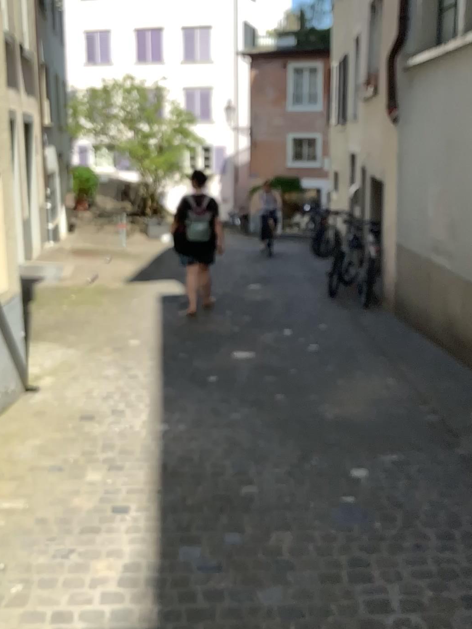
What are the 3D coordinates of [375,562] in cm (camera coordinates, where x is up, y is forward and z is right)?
(-96, 289, 54)

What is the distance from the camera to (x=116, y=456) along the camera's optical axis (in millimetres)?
3986

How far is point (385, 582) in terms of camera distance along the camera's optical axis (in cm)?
275

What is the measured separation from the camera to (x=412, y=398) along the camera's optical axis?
4.94 meters

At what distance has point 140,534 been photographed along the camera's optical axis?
3.11 meters

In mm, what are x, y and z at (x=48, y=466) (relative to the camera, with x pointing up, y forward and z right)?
(-778, 3854, -960)

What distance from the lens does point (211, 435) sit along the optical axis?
4.31m

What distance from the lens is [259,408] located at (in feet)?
15.8

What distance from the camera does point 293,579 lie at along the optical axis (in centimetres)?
277

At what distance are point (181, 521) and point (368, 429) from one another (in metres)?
1.57

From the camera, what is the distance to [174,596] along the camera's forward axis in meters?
2.66

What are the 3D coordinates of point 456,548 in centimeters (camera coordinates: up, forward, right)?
(-94, 299, 89)

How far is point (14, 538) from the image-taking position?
3086 mm
